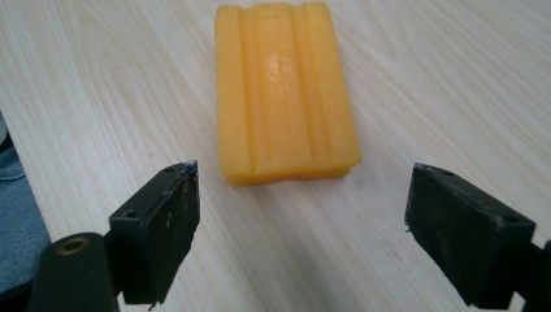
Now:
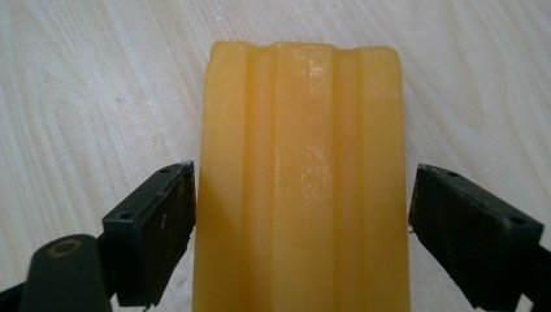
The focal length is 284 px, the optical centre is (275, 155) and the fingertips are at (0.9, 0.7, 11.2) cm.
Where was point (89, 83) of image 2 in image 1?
[130, 51]
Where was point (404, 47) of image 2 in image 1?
[334, 12]
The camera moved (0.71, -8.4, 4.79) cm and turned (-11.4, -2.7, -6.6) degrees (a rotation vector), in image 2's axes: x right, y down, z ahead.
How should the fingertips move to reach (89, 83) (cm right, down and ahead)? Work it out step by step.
In image 1: (130, 51)
Lens distortion: small
Corrected for the turn = (130, 51) rotated by (11.4, 2.7, 6.6) degrees = (149, -33)
Disparity in y = -33 - 83 = -116 px
Pixels from centre = -33 - 155 = -188 px
Depth = (focal length * move down - pixels from centre * move ahead) / disparity = (284 * (-8.4) - (-188) * 4.79) / (-116) = (-2385.6 - (-900.52)) / (-116) = -1485.08 / (-116) = 12.8 cm
Right of the camera = (x - centre x) * depth / focal length = (89 - 275) * 12.8 / 284 = -8.4 cm
Down from the camera = (y - centre y) * depth / focal length = (83 - 155) * 12.8 / 284 = -3.2 cm
Offset = (right, down, depth) - fingertips = (-8.4, -3.2, 12.8) - (0.9, 0.7, 11.2) = (-9.3, -3.9, 1.6) cm
Between the fingers? no
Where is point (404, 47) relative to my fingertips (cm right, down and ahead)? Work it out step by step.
In image 1: (334, 12)
Lens distortion: small
Corrected for the turn = (334, 12) rotated by (11.4, 2.7, 6.6) degrees = (379, -60)
Disparity in y = -60 - 47 = -107 px
Pixels from centre = -60 - 155 = -215 px
Depth = (focal length * move down - pixels from centre * move ahead) / disparity = (284 * (-8.4) - (-215) * 4.79) / (-107) = (-2385.6 - (-1029.85)) / (-107) = -1355.75 / (-107) = 12.7 cm
Right of the camera = (x - centre x) * depth / focal length = (404 - 275) * 12.7 / 284 = 5.8 cm
Down from the camera = (y - centre y) * depth / focal length = (47 - 155) * 12.7 / 284 = -4.8 cm
Offset = (right, down, depth) - fingertips = (5.8, -4.8, 12.7) - (0.9, 0.7, 11.2) = (4.9, -5.5, 1.5) cm
Between the fingers? no
